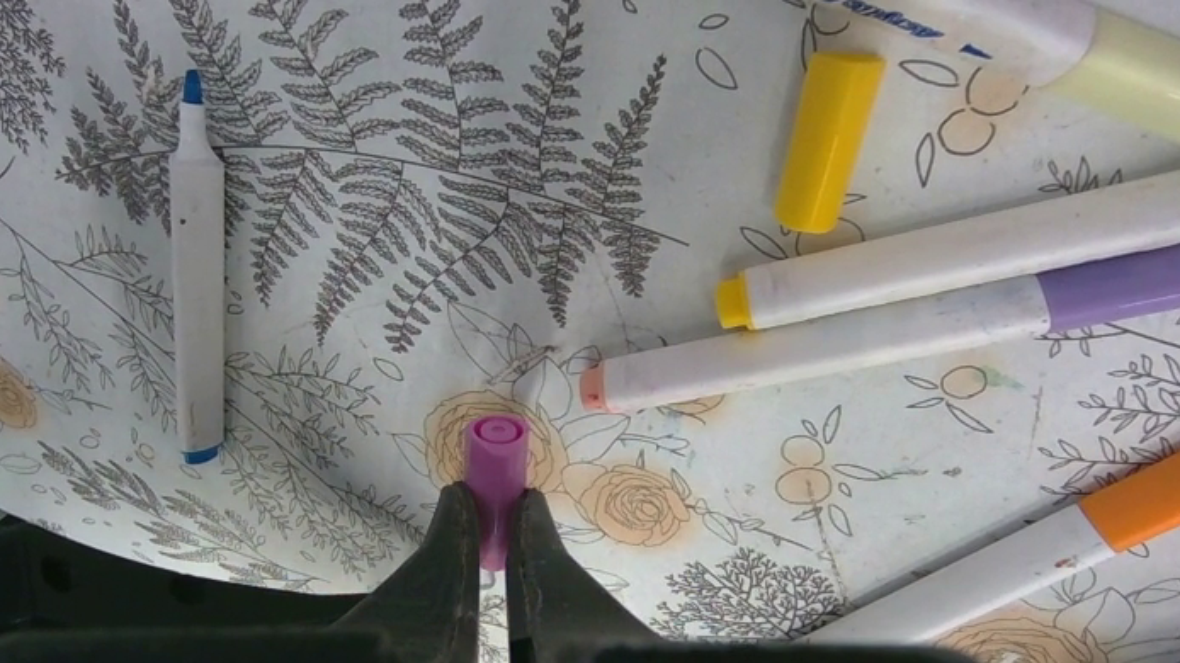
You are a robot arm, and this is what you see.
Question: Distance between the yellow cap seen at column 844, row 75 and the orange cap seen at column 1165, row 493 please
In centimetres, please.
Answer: 10.9

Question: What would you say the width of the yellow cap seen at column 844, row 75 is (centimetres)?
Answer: 1.2

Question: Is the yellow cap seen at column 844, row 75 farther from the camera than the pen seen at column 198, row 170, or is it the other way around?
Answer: pen

